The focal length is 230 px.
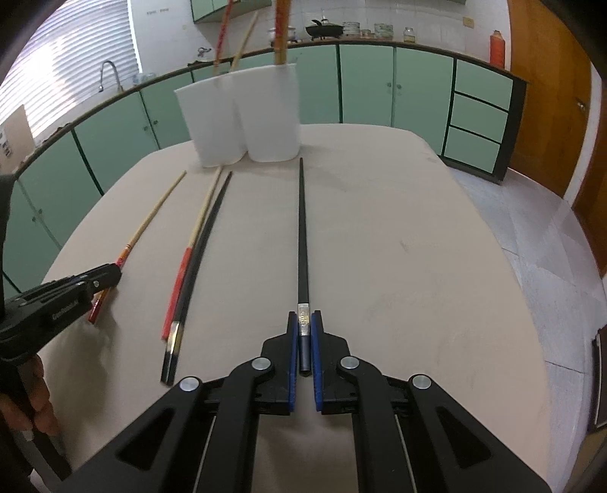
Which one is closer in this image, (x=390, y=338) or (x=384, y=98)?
(x=390, y=338)

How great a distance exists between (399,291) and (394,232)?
55 millimetres

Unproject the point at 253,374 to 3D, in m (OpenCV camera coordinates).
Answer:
(-0.017, 0.040, 0.071)

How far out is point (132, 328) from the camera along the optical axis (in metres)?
0.13

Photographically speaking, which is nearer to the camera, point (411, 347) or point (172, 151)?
point (411, 347)

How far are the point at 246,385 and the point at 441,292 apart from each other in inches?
5.02

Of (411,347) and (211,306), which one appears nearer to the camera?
(411,347)

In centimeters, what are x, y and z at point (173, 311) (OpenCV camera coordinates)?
(-8.8, 3.6, 13.7)

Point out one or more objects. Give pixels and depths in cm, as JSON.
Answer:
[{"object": "cups", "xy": [247, 113], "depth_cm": 22.5}, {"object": "black chopstick", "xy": [302, 228], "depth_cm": 18.0}]

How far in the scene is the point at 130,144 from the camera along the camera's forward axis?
102.1cm

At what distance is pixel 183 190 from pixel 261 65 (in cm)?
179.3

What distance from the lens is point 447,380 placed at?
9.4cm

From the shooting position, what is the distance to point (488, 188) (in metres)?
1.09

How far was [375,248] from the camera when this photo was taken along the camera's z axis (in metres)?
0.16

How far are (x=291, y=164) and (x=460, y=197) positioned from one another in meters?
0.20

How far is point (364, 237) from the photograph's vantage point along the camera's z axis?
16.9cm

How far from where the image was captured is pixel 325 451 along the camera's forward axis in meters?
0.08

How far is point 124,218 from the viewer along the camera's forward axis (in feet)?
0.77
